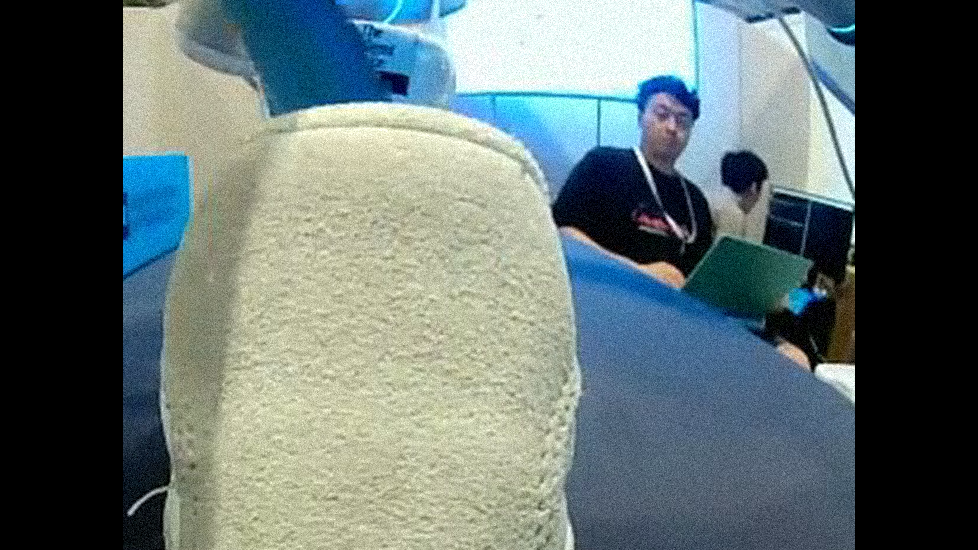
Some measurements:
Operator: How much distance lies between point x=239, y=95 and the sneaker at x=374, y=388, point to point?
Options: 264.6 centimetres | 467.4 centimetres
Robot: 264.6 centimetres
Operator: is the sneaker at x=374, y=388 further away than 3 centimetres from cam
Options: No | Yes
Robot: Yes
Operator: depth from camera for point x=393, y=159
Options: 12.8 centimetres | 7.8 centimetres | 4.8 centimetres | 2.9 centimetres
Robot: 7.8 centimetres
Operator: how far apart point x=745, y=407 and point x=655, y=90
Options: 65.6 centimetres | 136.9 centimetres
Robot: 136.9 centimetres
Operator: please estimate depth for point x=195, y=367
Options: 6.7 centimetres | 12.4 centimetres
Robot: 6.7 centimetres
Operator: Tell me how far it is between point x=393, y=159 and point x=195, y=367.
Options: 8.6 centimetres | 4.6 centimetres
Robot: 4.6 centimetres
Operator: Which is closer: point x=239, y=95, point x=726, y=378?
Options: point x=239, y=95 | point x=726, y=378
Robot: point x=726, y=378
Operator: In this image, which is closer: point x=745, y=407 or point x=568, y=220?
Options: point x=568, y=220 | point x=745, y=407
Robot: point x=745, y=407
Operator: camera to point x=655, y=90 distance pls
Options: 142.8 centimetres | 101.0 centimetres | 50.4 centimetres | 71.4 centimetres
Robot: 142.8 centimetres
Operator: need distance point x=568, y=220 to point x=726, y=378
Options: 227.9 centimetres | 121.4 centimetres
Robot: 121.4 centimetres
